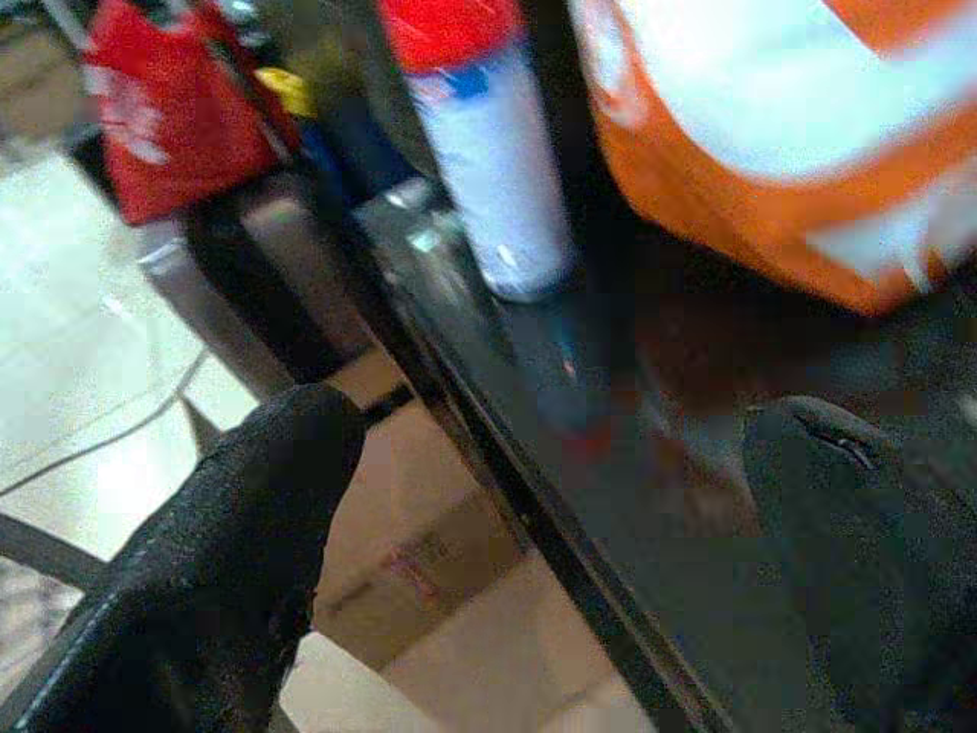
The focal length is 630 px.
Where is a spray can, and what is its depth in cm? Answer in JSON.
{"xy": [486, 162], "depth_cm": 34.0}
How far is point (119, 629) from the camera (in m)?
0.06
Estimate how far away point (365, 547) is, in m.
0.76
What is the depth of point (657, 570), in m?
0.27
